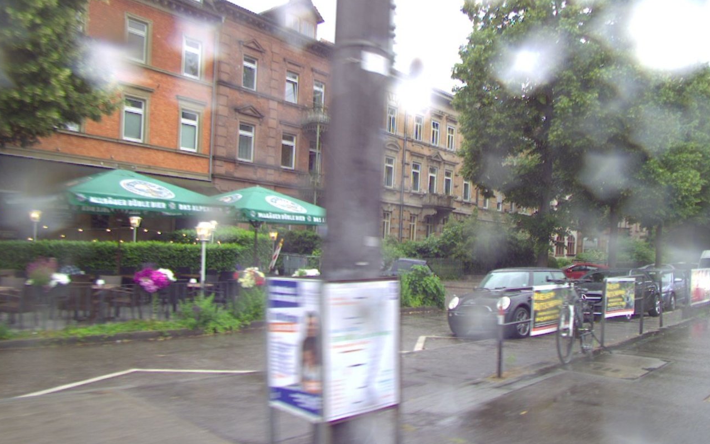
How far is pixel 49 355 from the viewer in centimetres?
828

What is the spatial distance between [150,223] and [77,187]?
14923 millimetres

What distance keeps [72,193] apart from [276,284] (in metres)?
8.64

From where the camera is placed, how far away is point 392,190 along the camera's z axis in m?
38.4

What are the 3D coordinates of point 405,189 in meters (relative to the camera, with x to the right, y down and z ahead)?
(3.58, -2.20, 39.29)

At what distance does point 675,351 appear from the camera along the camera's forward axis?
25.2ft

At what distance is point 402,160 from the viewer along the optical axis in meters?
39.2

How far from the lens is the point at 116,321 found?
1055cm

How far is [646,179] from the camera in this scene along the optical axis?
881 inches

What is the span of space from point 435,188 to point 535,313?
35914 mm

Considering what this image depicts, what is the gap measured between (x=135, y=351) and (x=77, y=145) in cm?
1541

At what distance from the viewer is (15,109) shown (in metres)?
12.3

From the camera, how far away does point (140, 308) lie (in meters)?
13.4

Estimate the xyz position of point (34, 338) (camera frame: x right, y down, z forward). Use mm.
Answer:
(-5503, 1934, 9388)

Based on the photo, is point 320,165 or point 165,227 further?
point 320,165

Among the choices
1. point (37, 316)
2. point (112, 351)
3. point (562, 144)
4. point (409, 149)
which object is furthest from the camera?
point (409, 149)

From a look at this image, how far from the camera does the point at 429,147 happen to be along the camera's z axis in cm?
4135

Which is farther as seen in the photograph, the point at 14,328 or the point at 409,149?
the point at 409,149

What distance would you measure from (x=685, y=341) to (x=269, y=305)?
7.23 metres

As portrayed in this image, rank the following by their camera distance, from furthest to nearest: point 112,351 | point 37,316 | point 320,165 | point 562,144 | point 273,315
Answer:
point 320,165 → point 562,144 → point 37,316 → point 112,351 → point 273,315

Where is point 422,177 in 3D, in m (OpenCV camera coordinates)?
(4.93, -3.12, 40.72)

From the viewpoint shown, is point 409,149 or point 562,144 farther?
point 409,149

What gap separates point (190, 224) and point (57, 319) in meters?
16.8
